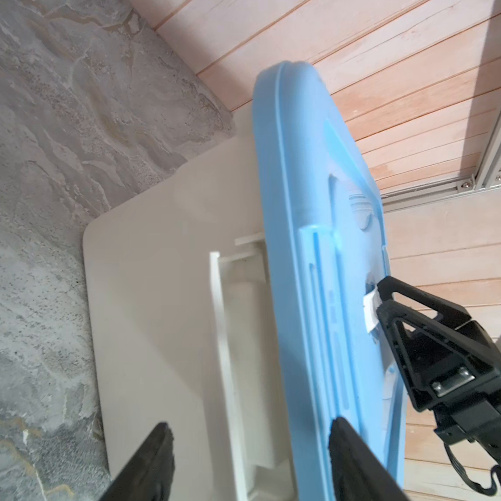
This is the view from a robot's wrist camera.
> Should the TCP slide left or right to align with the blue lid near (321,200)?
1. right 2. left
1.
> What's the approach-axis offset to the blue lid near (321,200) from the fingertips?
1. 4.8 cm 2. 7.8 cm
1.
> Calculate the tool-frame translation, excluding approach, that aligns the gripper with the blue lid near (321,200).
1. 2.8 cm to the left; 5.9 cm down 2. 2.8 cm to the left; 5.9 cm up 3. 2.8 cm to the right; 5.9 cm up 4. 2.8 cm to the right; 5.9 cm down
3.
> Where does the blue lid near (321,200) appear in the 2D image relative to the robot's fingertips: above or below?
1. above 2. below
1.
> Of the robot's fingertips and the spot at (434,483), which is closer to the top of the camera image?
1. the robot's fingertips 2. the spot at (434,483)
1.
